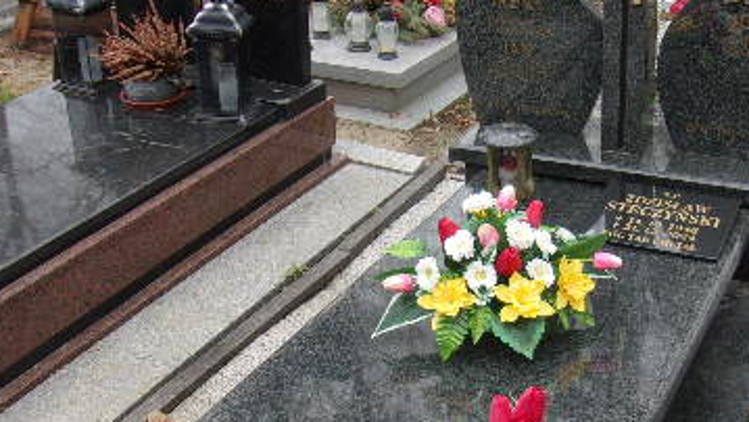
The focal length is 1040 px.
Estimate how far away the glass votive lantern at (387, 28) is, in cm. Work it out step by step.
Opposite edges: (388, 4), (387, 59)
Real size ≈ 22.6 cm
Apparent size = √((388 − 387)² + (59 − 4)²) = 55 px
Depth = focal length × real size ÷ apparent size = 1040 × 22.6 ÷ 55 = 427.3 cm
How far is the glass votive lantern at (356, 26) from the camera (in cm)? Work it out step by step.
Opposite edges: (357, 6), (357, 52)
Real size ≈ 20.0 cm
Apparent size = 52 − 6 = 46 px
Depth = focal length × real size ÷ apparent size = 1040 × 20.0 ÷ 46 = 452.2 cm
